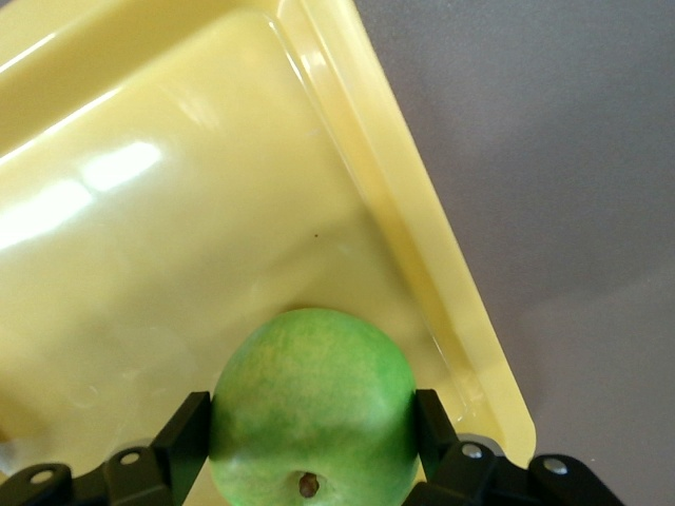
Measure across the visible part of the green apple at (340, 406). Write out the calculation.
Physical span ≈ 7.1 cm
Edge pixels: (212, 406), (413, 406)
Apparent span = 413 - 212 = 201 px
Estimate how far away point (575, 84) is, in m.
0.155
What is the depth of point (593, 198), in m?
0.173
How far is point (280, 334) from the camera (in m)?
0.149
